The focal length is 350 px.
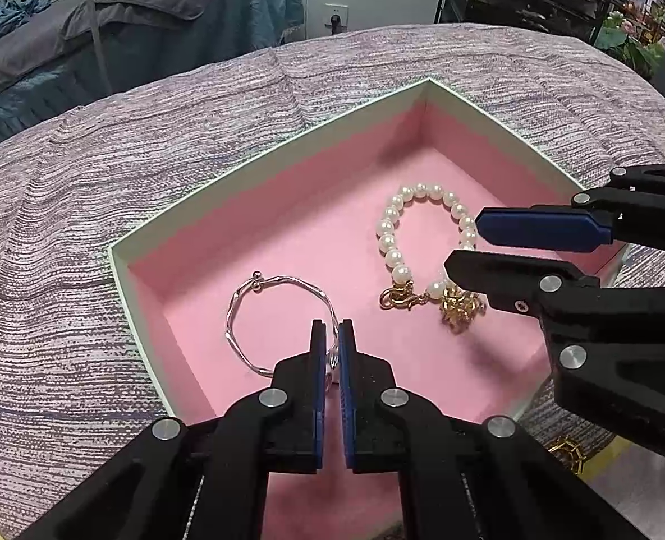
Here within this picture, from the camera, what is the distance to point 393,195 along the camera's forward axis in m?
0.187

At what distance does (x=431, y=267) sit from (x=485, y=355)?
0.174 ft

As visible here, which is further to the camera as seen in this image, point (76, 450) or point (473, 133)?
point (473, 133)

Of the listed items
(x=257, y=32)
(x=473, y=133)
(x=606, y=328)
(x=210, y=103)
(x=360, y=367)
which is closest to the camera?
(x=606, y=328)

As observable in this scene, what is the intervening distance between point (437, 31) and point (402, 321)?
1.108 ft

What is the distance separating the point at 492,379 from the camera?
0.144 m

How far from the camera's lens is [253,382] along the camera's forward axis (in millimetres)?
148

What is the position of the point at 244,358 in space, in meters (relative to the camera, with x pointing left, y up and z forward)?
(0.040, -0.041, 0.152)

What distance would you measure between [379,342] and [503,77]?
0.268m

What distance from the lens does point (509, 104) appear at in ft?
0.780

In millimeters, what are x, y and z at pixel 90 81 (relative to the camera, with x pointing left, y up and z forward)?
(577, 431, 575)

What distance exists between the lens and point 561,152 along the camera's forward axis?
0.212 meters

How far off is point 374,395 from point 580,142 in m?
0.266

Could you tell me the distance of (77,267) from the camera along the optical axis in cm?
16.7

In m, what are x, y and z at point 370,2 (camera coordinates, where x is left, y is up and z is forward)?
(-0.141, 0.960, 0.967)

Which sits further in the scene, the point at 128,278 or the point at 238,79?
the point at 238,79

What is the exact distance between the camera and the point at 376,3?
0.964m

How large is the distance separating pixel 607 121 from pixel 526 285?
0.919 ft

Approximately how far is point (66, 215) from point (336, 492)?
235 millimetres

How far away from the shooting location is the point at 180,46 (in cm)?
55.4

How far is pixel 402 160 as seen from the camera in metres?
0.207

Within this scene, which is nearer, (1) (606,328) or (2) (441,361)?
(1) (606,328)

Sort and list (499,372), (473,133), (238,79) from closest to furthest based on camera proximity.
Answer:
(499,372) → (473,133) → (238,79)
